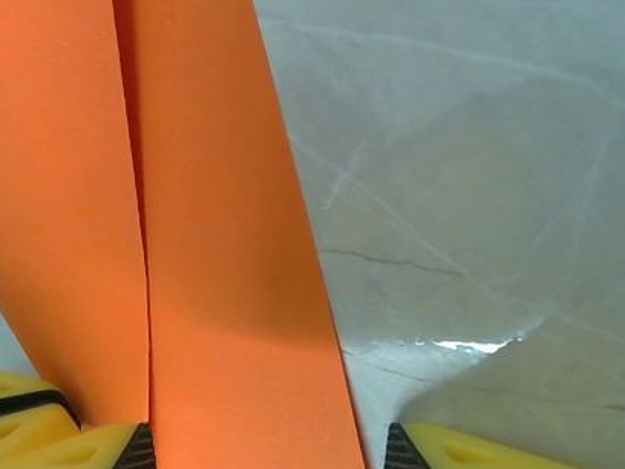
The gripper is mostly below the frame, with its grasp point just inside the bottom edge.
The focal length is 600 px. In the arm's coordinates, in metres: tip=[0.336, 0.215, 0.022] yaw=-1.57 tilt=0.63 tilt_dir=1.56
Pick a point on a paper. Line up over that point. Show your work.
Paper: pixel (261, 468)
Where the gripper would land: (308, 410)
Offset right in the picture ≈ -0.010 m
Offset up in the picture ≈ -0.019 m
Picture right, in the arm's axes = (cos(yaw), sin(yaw)) = (cos(-1.57), sin(-1.57)) = (0.001, -1.000)
Picture up, in the arm's axes = (-sin(yaw), cos(yaw)) = (1.000, 0.001)
Move = offset right · picture right + offset up · picture up = -0.010 · (0.001, -1.000) + (-0.019) · (1.000, 0.001) = (-0.019, 0.010) m
New position = tip + move = (0.336, 0.215) + (-0.019, 0.010) = (0.317, 0.225) m
Distance to move = √((-0.019)² + 0.010²) = 0.021 m
Lined up to begin with (within 0.02 m)? 0.021 ≥ 0.02, so no
